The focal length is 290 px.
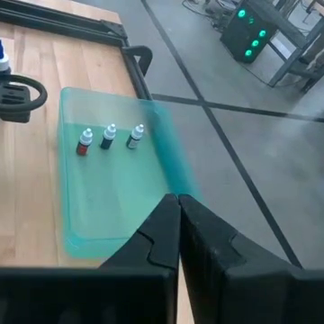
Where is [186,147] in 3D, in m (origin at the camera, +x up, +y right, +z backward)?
(0.097, 0.168, -2.050)

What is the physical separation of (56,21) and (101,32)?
0.107 metres

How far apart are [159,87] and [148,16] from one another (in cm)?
143.6

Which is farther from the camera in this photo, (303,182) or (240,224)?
(303,182)

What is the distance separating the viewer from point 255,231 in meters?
1.795

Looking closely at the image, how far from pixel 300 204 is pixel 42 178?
2.143 meters

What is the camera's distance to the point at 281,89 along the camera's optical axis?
3.506m

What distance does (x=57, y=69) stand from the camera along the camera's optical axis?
563 millimetres

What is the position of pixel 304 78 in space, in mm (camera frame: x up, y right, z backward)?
(1074, 1832, -3862)

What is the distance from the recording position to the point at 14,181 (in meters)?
0.375

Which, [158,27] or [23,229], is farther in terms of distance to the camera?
[158,27]

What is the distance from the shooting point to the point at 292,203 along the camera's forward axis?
2.145 meters

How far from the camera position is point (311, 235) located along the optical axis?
200.2 cm

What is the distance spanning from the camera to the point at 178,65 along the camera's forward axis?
2.861 meters

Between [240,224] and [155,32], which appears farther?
[155,32]

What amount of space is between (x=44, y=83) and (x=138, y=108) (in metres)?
0.183

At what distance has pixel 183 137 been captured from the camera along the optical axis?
6.940 ft
